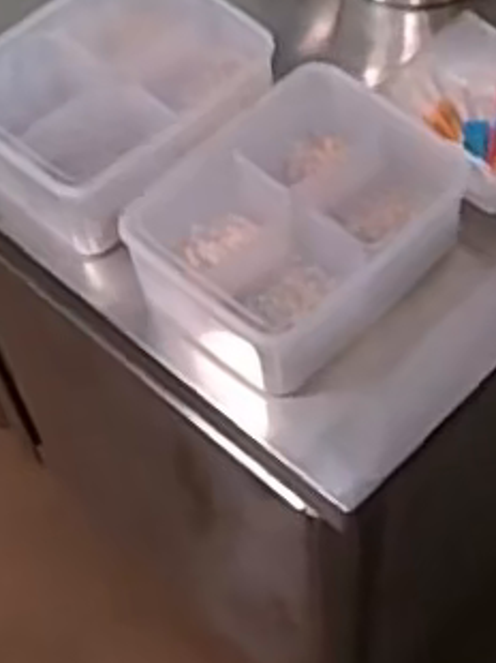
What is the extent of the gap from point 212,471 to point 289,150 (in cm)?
29.9

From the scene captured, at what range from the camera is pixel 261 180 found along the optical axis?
95.5 centimetres

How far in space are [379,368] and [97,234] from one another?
24.5 cm

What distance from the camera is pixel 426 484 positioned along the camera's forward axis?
1.41m

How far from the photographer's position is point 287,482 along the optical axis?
0.90 meters

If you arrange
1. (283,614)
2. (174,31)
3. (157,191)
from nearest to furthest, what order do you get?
(157,191), (174,31), (283,614)

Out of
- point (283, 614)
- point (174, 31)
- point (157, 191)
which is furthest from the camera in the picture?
point (283, 614)

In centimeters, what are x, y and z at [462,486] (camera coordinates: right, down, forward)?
(25.4, 18.3, 140.0)

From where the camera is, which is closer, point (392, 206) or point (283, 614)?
point (392, 206)

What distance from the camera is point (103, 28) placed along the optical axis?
3.337ft

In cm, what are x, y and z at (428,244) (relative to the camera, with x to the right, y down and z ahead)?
(14.0, -6.7, 93.2)

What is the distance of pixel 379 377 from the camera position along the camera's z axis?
3.060 feet

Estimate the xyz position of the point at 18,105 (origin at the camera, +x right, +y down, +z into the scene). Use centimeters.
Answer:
(-17.9, -17.5, 99.2)

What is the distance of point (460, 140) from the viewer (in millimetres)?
983

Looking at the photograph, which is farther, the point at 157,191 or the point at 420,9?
the point at 420,9

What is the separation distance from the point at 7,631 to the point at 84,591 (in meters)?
0.10

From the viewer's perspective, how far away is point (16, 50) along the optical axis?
100.8 cm

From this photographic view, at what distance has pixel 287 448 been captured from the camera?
0.92 m

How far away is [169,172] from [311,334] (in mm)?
169

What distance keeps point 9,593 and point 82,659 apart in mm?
118

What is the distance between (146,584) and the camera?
4.795 feet
